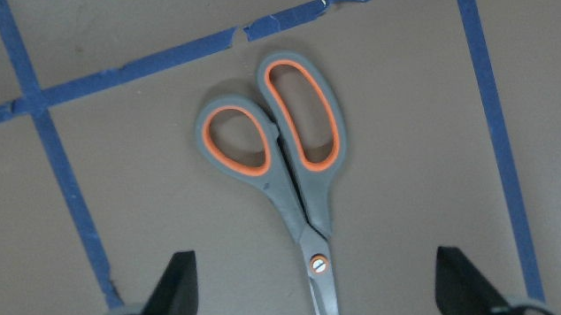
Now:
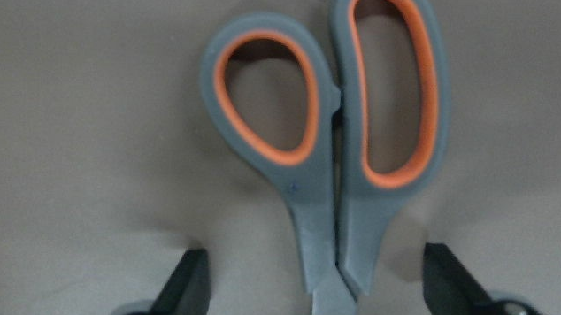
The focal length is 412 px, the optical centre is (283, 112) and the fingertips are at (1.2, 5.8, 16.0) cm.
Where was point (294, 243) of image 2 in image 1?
[278, 217]
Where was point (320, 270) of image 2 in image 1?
[299, 228]
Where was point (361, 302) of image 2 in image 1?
[329, 239]
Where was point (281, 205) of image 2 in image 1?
[263, 198]
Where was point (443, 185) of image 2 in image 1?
[359, 158]
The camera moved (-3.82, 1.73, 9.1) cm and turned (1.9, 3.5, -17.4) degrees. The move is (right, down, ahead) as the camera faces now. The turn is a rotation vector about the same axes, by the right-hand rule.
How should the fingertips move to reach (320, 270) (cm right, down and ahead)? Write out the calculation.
Same point in image 1: (299, 228)
Lens distortion: small
With the camera's turn undone = (299, 228) rotated by (-1.9, -3.5, 17.4) degrees = (236, 239)
Parallax in x = 236 − 320 = -84 px
Pixels from centre = 236 − 283 = -47 px
Depth = (focal length × move right − pixels from centre × move ahead) / parallax = (412 × (-3.82) − (-47) × 9.1) / (-84) = (-1573.84 − (-427.7)) / (-84) = -1146.14 / (-84) = 13.6 cm
Right of the camera = (x − centre x) × depth / focal length = (320 − 283) × 13.6 / 412 = 1.2 cm
Down from the camera = (y − centre y) × depth / focal length = (270 − 112) × 13.6 / 412 = 5.2 cm
Offset = (right, down, depth) − fingertips = (1.2, 5.2, 13.6) − (1.2, 5.8, 16.0) = (0.0, -0.6, -2.4) cm
Is that point where the fingertips would close? yes
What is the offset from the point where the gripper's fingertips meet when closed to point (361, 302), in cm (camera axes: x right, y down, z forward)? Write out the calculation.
Same point in image 1: (329, 239)
Lens distortion: small
With the camera's turn undone = (329, 239) rotated by (-1.9, -3.5, 17.4) degrees = (262, 258)
Parallax in x = 262 − 361 = -99 px
Pixels from centre = 262 − 283 = -21 px
Depth = (focal length × move right − pixels from centre × move ahead) / parallax = (412 × (-3.82) − (-21) × 9.1) / (-99) = (-1573.84 − (-191.1)) / (-99) = -1382.74 / (-99) = 14.0 cm
Right of the camera = (x − centre x) × depth / focal length = (361 − 283) × 14.0 / 412 = 2.7 cm
Down from the camera = (y − centre y) × depth / focal length = (302 − 112) × 14.0 / 412 = 6.5 cm
Offset = (right, down, depth) − fingertips = (2.7, 6.5, 14.0) − (1.2, 5.8, 16.0) = (1.5, 0.7, -2.0) cm
Is that point where the fingertips would close? yes
